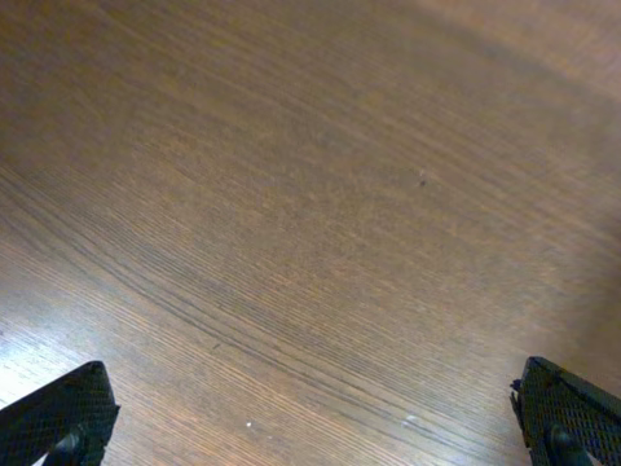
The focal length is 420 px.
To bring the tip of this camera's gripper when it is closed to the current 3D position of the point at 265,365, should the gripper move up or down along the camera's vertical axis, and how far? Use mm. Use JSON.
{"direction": "down", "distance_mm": 59}

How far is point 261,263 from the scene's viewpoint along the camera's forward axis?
295 mm

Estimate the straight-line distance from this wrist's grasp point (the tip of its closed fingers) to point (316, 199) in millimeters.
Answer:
204

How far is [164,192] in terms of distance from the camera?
0.988ft

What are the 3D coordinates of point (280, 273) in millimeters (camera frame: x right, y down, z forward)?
(-21, 28, 294)

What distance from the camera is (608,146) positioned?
0.274m

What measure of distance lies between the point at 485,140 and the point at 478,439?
8.03 inches

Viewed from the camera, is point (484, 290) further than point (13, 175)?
No

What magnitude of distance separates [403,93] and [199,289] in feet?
0.643

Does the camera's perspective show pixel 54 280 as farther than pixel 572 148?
Yes

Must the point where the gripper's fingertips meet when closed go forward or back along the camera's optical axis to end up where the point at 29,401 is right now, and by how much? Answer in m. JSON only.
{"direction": "back", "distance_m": 0.021}

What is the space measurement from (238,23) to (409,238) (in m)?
0.192

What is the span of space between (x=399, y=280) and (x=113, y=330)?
20.8 centimetres

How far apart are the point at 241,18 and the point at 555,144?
232 millimetres

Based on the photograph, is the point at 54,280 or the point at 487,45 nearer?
the point at 487,45

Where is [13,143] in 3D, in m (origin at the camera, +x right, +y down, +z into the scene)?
(-0.219, -0.066, 0.311)

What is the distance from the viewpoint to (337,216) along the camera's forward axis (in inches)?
11.43

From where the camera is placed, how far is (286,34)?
0.959 ft

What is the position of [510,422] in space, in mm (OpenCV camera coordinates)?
(136, 129, 281)

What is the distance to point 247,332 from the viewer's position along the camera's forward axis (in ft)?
0.973

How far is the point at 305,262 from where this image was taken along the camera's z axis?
0.959ft

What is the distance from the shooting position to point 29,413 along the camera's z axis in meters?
0.071

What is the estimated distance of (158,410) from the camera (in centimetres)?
30.3

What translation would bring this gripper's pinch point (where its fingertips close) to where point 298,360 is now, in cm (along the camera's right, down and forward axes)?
(-1.0, 5.5, 19.8)

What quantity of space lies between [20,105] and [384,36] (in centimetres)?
26.9
